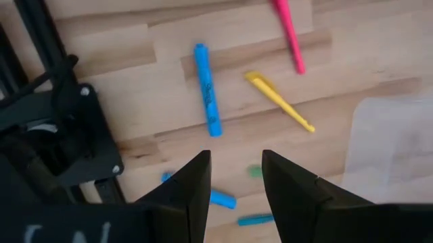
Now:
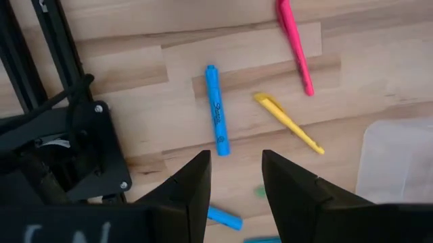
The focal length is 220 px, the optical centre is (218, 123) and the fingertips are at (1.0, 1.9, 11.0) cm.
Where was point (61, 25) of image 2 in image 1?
[38, 3]
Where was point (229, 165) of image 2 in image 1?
[222, 145]
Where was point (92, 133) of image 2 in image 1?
[79, 118]
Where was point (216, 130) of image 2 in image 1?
[208, 111]
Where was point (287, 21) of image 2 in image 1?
out of view
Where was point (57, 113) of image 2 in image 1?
[40, 97]
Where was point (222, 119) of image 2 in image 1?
[213, 100]
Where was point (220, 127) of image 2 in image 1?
[212, 107]
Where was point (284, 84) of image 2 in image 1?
[275, 62]
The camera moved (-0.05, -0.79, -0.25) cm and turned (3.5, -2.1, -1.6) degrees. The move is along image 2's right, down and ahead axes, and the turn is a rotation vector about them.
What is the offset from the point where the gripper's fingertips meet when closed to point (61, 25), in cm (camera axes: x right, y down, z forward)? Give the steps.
Same point in image 1: (38, 3)
Lens distortion: small
Without the rotation = (38, 3) rotated by (-3.5, 2.1, 1.6) degrees = (59, 18)
Parallax in y = 18 - 25 = -7 px, too small to triangulate
Depth ≈ 24.6 cm
Right of the camera ≈ -17.8 cm
Down from the camera ≈ -11.2 cm
Offset = (right, down, depth) - fingertips = (-17.8, -11.2, 24.6) - (1.0, 1.9, 11.0) = (-18.8, -13.1, 13.6) cm
Is that point where the fingertips would close? no
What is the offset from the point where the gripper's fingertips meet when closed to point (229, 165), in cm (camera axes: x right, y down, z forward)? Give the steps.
Same point in image 1: (222, 145)
Lens distortion: small
Without the rotation = (222, 145) rotated by (-3.5, 2.1, 1.6) degrees = (229, 159)
Parallax in y = 159 - 165 = -6 px, too small to triangulate
Depth ≈ 32.1 cm
Right of the camera = (x - centre x) × depth / focal length = (229 - 218) × 32.1 / 220 = 1.6 cm
Down from the camera = (y - centre y) × depth / focal length = (165 - 123) × 32.1 / 220 = 6.1 cm
Offset = (right, down, depth) - fingertips = (1.6, 6.1, 32.1) - (1.0, 1.9, 11.0) = (0.6, 4.2, 21.1) cm
Is that point where the fingertips would close? no
